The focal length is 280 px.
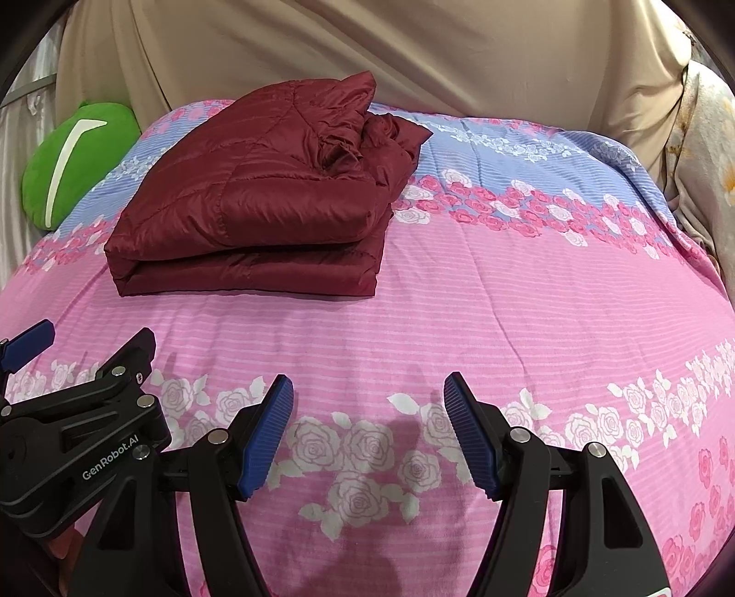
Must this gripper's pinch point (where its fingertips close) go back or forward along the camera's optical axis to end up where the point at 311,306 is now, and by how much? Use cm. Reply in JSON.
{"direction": "forward", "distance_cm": 5.0}

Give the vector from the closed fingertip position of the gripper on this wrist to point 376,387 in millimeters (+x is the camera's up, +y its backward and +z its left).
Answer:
(-3, -11, -3)

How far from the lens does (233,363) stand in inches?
5.79

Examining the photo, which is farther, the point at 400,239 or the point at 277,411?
the point at 400,239

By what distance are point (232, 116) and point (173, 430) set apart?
289 mm

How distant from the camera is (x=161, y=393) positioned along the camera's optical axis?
5.00 inches

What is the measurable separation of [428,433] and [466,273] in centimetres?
12.9

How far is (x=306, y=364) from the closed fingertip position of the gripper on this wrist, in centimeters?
4.0

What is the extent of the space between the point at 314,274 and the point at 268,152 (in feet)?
0.35

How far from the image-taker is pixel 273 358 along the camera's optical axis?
0.495ft

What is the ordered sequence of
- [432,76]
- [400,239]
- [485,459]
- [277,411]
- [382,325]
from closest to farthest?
[485,459] → [277,411] → [382,325] → [400,239] → [432,76]

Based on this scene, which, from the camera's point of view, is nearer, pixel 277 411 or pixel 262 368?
pixel 277 411

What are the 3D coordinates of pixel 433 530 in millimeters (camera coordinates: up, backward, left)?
(-92, -89, -27)

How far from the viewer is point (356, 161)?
0.589ft

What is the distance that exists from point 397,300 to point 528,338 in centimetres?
9.2

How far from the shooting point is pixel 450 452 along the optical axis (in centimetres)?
11.6

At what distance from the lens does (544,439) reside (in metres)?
0.12

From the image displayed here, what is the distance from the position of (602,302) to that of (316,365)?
240mm

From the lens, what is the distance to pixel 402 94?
432 mm

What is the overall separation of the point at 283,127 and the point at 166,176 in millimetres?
107

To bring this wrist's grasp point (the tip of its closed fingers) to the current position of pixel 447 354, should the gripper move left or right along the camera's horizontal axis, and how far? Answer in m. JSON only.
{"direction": "right", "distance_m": 0.043}

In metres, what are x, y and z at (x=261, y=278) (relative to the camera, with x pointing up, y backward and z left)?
(0.020, -0.172, 0.068)

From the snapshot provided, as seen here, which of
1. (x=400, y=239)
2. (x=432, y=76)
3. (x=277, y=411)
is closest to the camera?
(x=277, y=411)

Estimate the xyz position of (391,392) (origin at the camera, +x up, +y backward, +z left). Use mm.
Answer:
(-42, -138, -11)

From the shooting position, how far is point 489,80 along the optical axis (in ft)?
1.25

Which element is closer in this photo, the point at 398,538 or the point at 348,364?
the point at 398,538

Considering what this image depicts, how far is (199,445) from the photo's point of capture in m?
0.07
